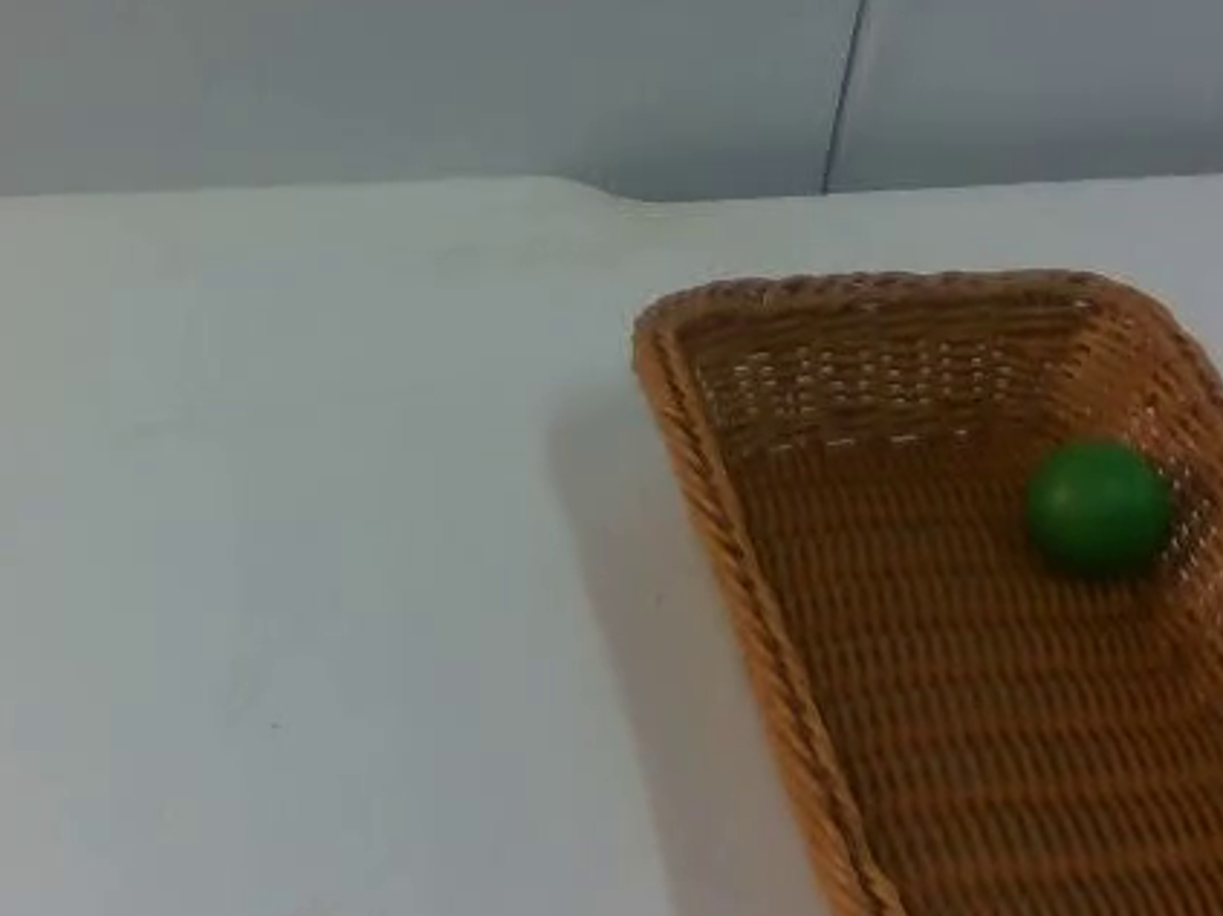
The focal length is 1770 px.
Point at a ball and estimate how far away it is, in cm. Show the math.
Position in the image: (1103, 507)
Opposite edges: (1101, 440), (1101, 576)
Size in pixels = 576 - 440 = 136 px
Real size ≈ 4.5 cm
Depth = focal length × real size / size in pixels = 1770 × 4.5 / 136 = 58.6 cm
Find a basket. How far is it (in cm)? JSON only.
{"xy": [735, 579], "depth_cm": 53.0}
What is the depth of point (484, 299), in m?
0.747
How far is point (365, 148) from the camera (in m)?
0.813
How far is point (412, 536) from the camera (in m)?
0.633
